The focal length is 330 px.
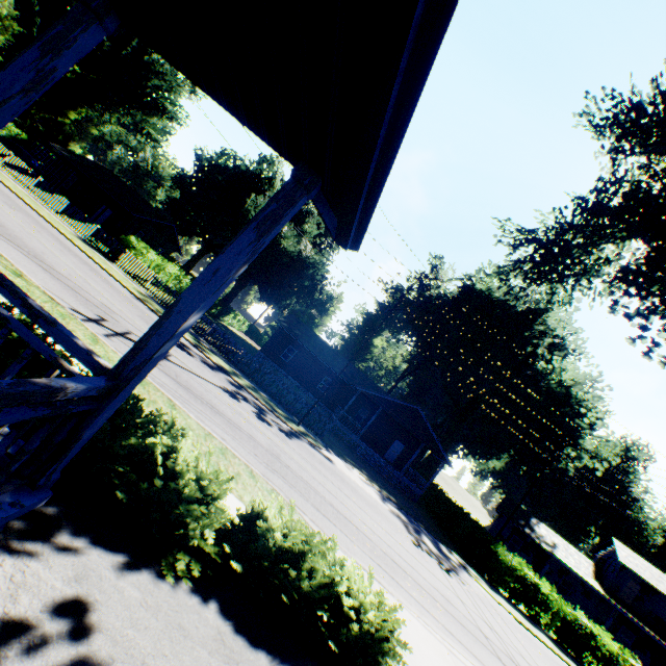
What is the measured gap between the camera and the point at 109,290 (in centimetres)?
1485

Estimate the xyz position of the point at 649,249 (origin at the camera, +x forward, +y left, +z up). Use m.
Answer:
(12.65, -12.04, 3.18)

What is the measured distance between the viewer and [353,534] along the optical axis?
34.4 ft

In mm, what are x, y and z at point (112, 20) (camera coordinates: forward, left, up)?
(3123, 2064, 2933)

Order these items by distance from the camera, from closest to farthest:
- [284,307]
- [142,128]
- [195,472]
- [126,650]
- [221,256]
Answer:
1. [221,256]
2. [126,650]
3. [195,472]
4. [284,307]
5. [142,128]

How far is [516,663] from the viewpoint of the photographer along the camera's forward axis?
1123cm

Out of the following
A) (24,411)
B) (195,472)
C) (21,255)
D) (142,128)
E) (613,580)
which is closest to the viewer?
(24,411)

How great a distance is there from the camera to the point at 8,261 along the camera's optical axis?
353 inches

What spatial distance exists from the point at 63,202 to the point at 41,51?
24.8 meters

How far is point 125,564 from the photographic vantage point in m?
3.91

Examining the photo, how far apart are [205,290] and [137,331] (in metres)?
11.6

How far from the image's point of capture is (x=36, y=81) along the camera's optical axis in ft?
9.83

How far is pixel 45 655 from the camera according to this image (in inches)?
106

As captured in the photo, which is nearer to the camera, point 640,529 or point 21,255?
point 21,255

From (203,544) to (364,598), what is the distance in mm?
2770

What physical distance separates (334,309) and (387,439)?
44.0m

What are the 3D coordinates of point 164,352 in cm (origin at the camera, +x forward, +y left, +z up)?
(284, 144, -16)

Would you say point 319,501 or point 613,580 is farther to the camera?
point 613,580

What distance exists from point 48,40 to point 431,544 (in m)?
22.1

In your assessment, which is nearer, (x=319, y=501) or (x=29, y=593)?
(x=29, y=593)

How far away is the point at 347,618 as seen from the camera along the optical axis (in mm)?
5082

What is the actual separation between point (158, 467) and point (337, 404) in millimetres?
30858

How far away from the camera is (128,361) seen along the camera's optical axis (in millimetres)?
2707
